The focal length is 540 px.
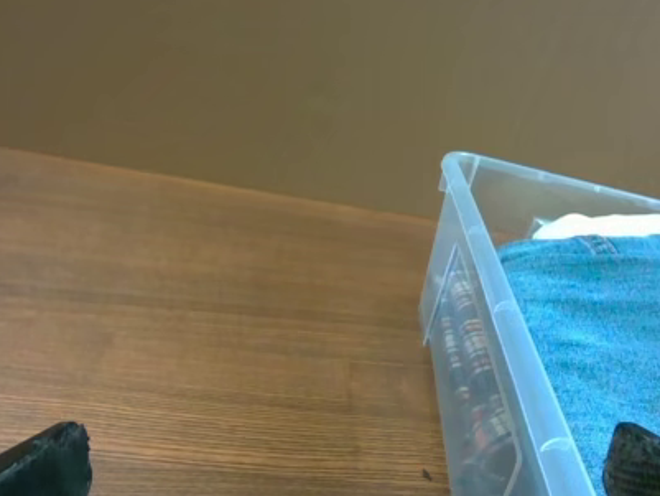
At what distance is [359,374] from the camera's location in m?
0.38

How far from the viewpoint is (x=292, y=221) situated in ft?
1.85

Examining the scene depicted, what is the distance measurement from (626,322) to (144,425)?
0.26 m

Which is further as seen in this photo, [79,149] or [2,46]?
[79,149]

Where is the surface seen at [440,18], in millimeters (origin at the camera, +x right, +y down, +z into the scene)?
(110, -229, 533)

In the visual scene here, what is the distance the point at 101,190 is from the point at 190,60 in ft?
0.52

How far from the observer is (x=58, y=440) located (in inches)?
3.44

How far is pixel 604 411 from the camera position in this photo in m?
0.21

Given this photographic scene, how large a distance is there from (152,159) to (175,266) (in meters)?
0.20

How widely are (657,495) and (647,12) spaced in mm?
606

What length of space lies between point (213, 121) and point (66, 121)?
15.1cm

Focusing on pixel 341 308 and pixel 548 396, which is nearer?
pixel 548 396

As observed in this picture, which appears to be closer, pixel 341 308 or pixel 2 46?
pixel 341 308

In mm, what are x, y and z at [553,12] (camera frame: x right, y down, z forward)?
(227, -238, 533)

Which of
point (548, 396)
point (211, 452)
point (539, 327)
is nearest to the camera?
point (548, 396)

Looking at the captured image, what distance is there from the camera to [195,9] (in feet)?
1.71

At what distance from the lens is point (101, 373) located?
1.086 feet

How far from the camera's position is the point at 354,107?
1.895 feet

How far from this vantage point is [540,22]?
0.54 m

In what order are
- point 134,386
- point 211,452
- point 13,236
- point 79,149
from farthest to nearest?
point 79,149 > point 13,236 > point 134,386 > point 211,452

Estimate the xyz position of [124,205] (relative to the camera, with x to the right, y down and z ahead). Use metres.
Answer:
(-0.197, -0.041, 0.522)

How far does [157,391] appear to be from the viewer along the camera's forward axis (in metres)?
0.33
